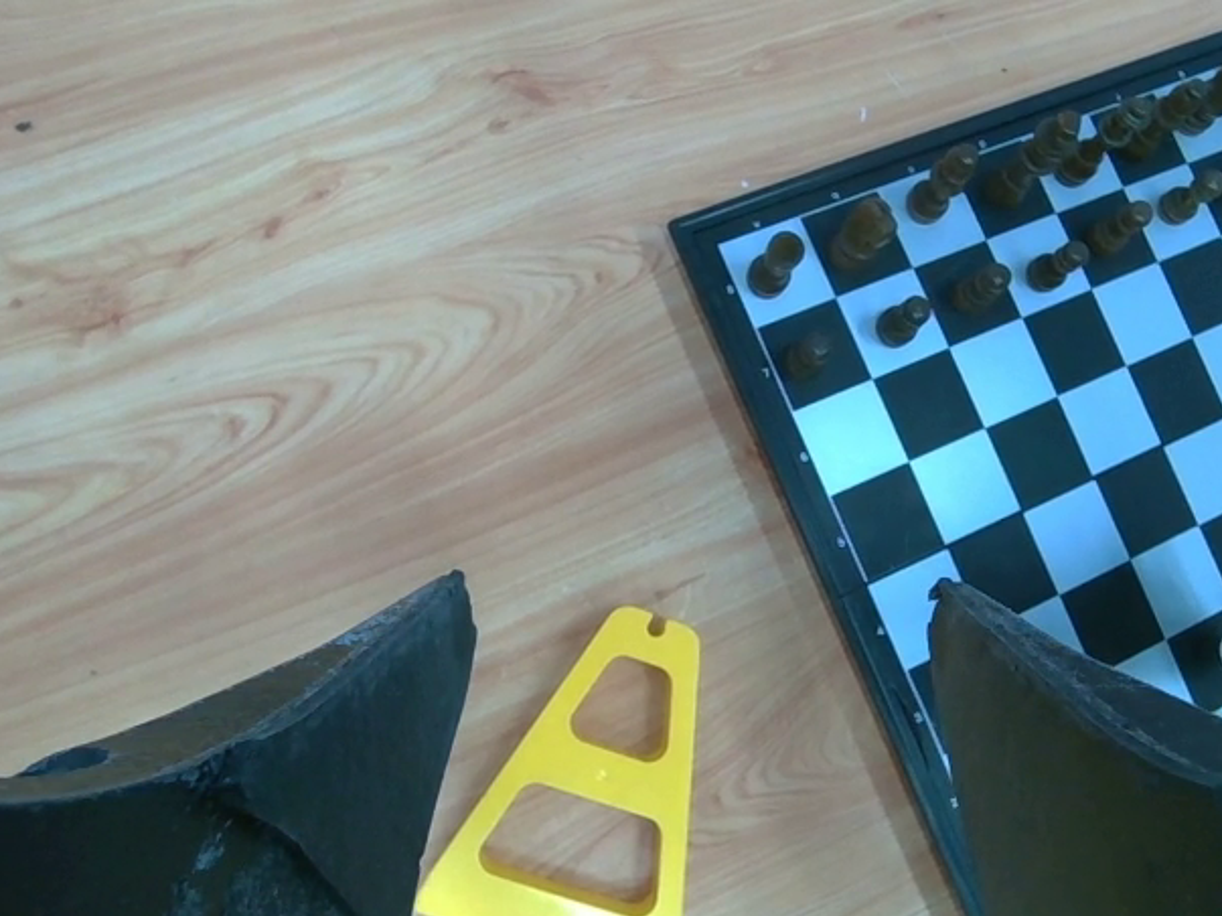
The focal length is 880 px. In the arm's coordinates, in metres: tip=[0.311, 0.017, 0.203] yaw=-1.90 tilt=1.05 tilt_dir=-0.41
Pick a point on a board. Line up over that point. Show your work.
Board: pixel (1150, 446)
Where the gripper would land: (636, 613)
Error right in the picture ~ 0.212 m
Error up in the picture ~ 0.070 m
Picture right, in the arm's axes = (cos(yaw), sin(yaw)) = (cos(-1.90), sin(-1.90)) = (-0.323, -0.946)
Picture up, in the arm's axes = (-sin(yaw), cos(yaw)) = (0.946, -0.323)
Move = error right * picture right + error up * picture up = 0.212 * (-0.323, -0.946) + 0.070 * (0.946, -0.323) = (-0.002, -0.223) m
New position = tip + move = (0.311, 0.017) + (-0.002, -0.223) = (0.309, -0.206) m
Distance to move = sqrt((-0.002)**2 + (-0.223)**2) = 0.223 m
Already lined up (within 0.02 m)? 0.223 >= 0.02, so no
